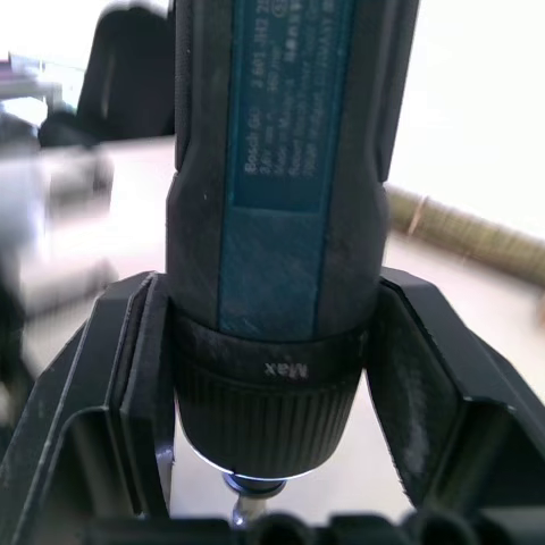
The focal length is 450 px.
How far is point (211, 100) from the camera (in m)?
0.063
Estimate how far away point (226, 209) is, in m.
0.066
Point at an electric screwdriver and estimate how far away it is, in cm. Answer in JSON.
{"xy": [291, 84], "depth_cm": 6.0}
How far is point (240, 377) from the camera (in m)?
0.075
